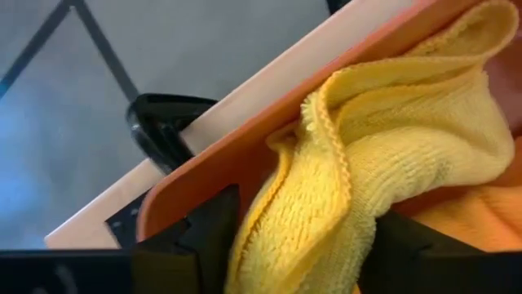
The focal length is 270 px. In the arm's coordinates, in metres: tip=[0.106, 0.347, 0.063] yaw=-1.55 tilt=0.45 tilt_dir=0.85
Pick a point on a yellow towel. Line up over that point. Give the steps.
Yellow towel: pixel (310, 237)
Where the gripper would land: (287, 195)
Offset right in the picture ≈ 0.016 m
Offset up in the picture ≈ -0.001 m
Picture right, in the arm's axes = (cos(yaw), sin(yaw)) = (cos(-1.55), sin(-1.55)) = (0.021, -1.000)
Picture up, in the arm's axes = (-sin(yaw), cos(yaw)) = (1.000, 0.021)
Move = offset right · picture right + offset up · picture up = 0.016 · (0.021, -1.000) + (-0.001) · (1.000, 0.021) = (-0.001, -0.016) m
Target = tip + move = (0.106, 0.347) + (-0.001, -0.016) = (0.105, 0.331) m
Length of the move = √((-0.001)² + (-0.016)²) = 0.016 m
Already lined up (within 0.02 m)? 0.016 < 0.02, so yes
